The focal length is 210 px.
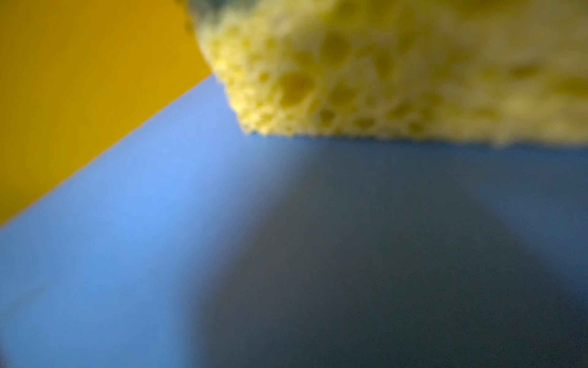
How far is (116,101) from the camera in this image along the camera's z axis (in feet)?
0.252

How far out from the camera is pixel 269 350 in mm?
29

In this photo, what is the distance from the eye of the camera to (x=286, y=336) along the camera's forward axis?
0.099 feet

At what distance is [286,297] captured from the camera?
0.111 feet

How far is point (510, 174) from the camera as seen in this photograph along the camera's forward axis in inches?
1.60

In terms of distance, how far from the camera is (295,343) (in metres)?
0.029

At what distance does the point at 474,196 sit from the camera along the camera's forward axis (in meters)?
0.038
